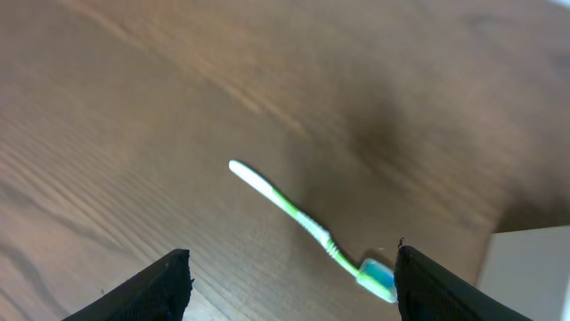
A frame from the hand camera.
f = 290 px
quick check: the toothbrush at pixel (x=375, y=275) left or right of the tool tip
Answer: right
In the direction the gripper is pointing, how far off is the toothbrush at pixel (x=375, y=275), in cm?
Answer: 11.1
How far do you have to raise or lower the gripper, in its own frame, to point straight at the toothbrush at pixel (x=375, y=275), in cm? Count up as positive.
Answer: -12.8
